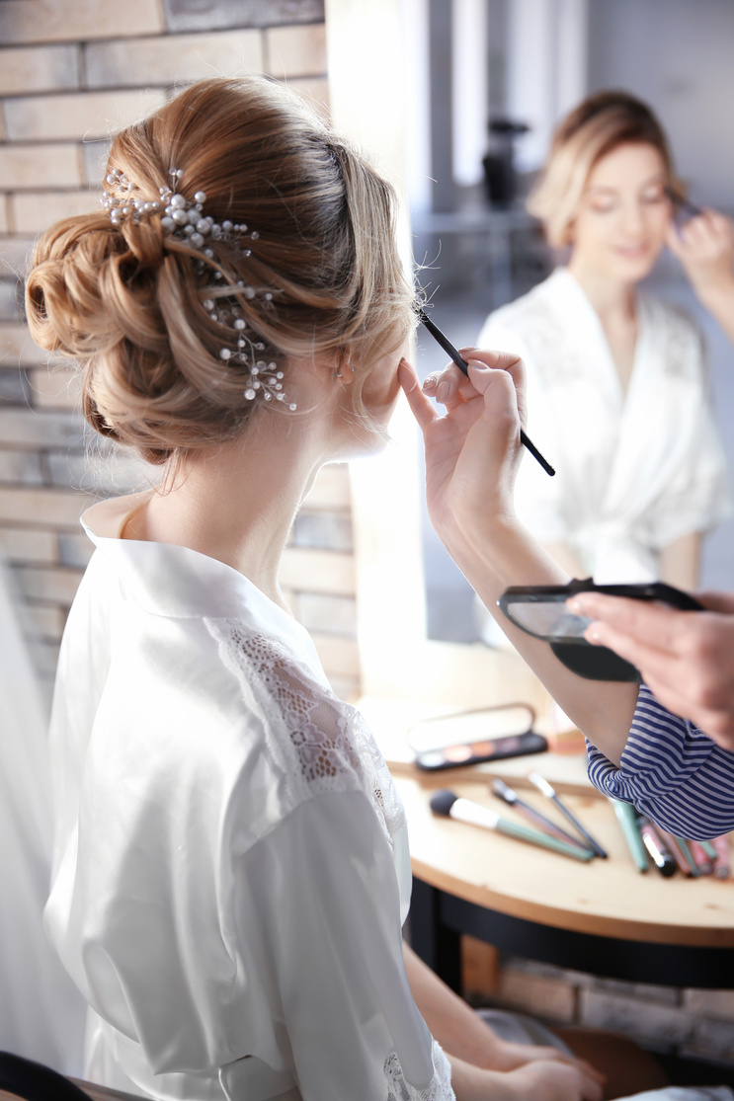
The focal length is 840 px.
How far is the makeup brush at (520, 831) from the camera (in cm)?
117.7
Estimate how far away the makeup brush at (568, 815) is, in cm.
120.8
